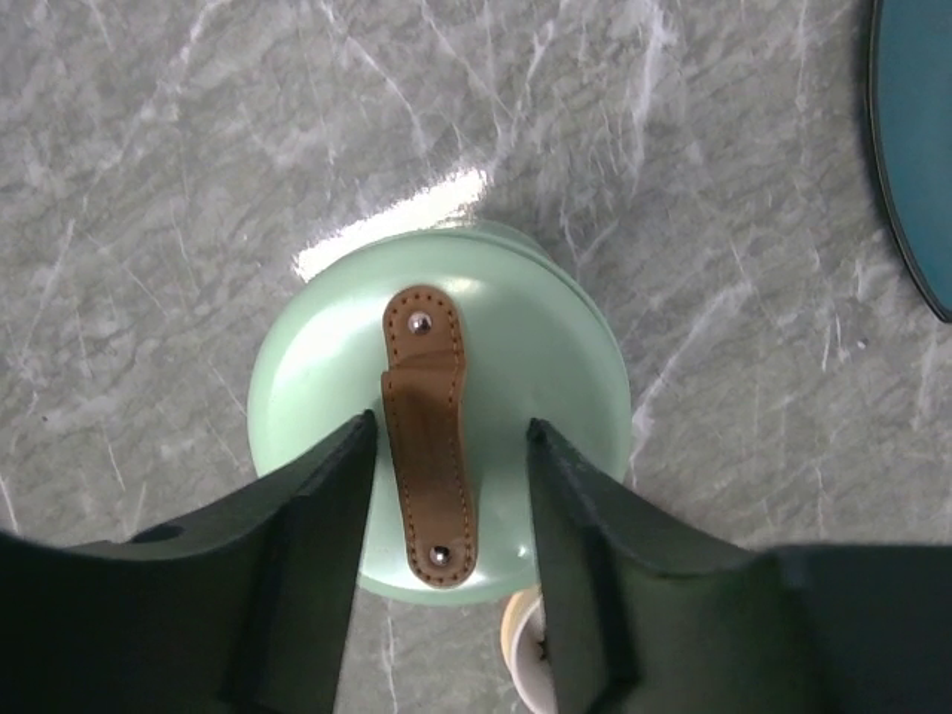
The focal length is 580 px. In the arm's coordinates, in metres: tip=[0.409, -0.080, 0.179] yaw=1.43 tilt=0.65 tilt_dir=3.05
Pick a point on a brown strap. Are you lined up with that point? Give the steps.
Brown strap: at (429, 430)
Going straight down, the gripper lands at: (450, 429)
Error right in the picture ≈ -0.004 m
Error up in the picture ≈ 0.002 m
Picture right, in the arm's axes = (cos(yaw), sin(yaw)) = (cos(1.43), sin(1.43)) = (0.140, 0.990)
Picture up, in the arm's axes = (-sin(yaw), cos(yaw)) = (-0.990, 0.140)
Move = error right × picture right + error up × picture up = -0.004 × (0.140, 0.990) + 0.002 × (-0.990, 0.140) = (-0.003, -0.004) m
New position = tip + move = (0.409, -0.080) + (-0.003, -0.004) = (0.406, -0.084) m
Distance to move = √((-0.003)² + (-0.004)²) = 0.005 m
Lined up (within 0.02 m)? 0.005 < 0.02, so yes
